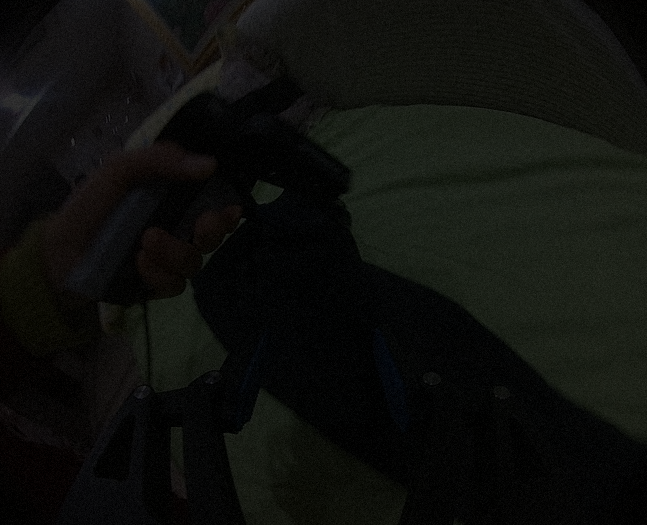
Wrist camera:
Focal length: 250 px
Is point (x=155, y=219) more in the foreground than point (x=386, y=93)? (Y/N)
Y
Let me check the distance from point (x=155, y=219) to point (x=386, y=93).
49.1 cm
